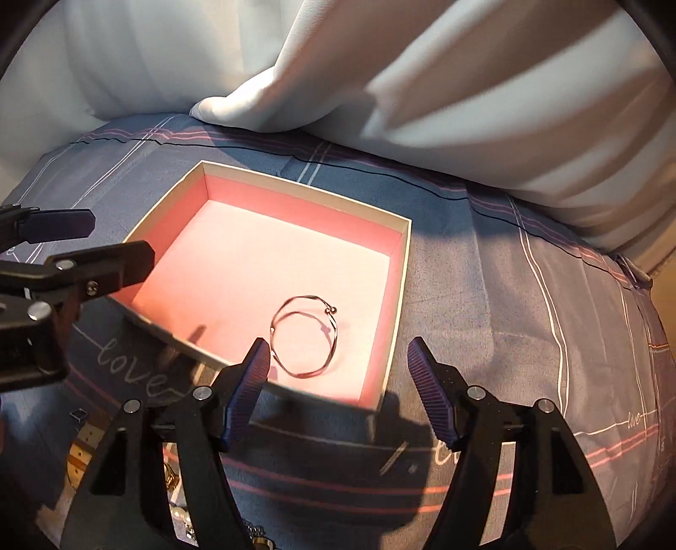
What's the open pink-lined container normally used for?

Storing or packing small items

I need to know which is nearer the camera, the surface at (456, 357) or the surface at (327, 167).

surface at (456, 357)

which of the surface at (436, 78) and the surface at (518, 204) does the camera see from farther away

surface at (518, 204)

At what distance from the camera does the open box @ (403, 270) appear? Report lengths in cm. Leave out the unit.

17.0

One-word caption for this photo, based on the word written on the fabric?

Love

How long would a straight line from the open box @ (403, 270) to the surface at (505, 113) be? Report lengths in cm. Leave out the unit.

19.7

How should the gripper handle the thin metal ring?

Grip lightly so it doesn't bend

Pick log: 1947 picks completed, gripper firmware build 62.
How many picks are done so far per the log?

The log shows 1947 picks completed.

